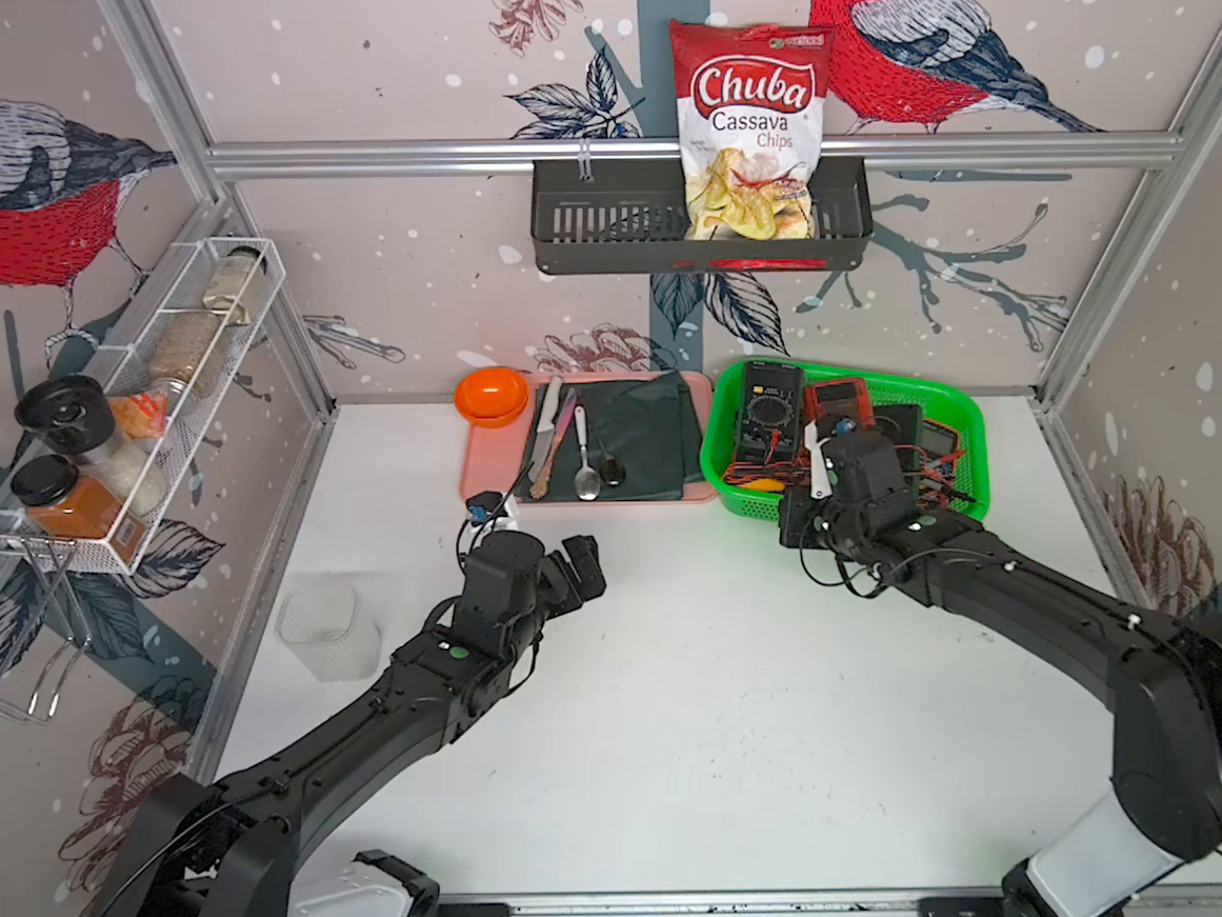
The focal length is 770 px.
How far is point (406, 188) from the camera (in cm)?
101.7
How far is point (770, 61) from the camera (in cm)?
82.6
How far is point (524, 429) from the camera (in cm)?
118.7
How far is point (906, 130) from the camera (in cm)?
96.9
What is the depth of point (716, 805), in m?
0.85
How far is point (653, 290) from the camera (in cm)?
115.0
